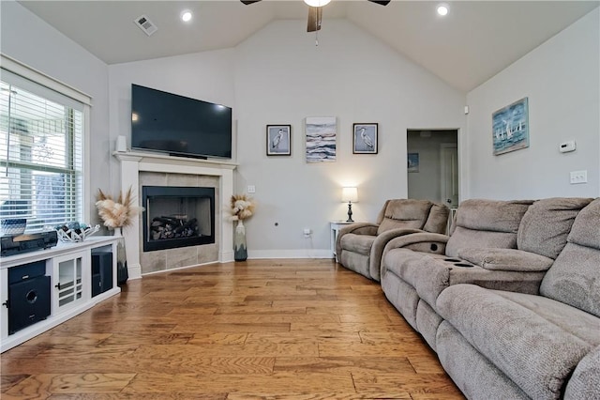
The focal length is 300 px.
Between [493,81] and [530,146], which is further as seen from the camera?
[493,81]

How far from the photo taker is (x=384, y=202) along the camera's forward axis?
4.96 metres

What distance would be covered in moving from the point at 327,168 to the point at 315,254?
1460mm

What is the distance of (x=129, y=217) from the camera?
365 cm

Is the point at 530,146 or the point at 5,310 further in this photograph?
the point at 530,146

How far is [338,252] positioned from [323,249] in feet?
2.40

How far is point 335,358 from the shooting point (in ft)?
5.81

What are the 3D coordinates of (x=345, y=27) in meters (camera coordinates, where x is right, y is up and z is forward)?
(0.76, 2.88, 4.97)

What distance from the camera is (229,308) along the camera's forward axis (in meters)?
2.62

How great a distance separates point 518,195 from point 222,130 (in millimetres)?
4223

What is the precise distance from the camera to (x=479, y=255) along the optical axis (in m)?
1.84

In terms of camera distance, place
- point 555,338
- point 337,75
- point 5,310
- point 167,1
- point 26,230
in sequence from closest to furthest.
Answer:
point 555,338 → point 5,310 → point 26,230 → point 167,1 → point 337,75

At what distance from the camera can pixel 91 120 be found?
346 centimetres

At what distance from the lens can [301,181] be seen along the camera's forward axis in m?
4.97

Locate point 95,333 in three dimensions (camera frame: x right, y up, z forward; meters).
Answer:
(-1.48, -0.96, 2.14)

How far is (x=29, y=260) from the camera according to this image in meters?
2.11

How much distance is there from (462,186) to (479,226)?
2828mm

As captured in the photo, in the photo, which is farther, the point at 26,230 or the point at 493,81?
the point at 493,81

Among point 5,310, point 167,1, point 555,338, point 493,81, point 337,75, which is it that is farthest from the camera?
point 337,75

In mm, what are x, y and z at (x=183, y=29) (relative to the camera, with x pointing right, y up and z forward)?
(-1568, 2286, 3980)

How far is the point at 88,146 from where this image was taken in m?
3.40

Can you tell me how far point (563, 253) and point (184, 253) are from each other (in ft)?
13.6

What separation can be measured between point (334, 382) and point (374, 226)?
2.96 metres
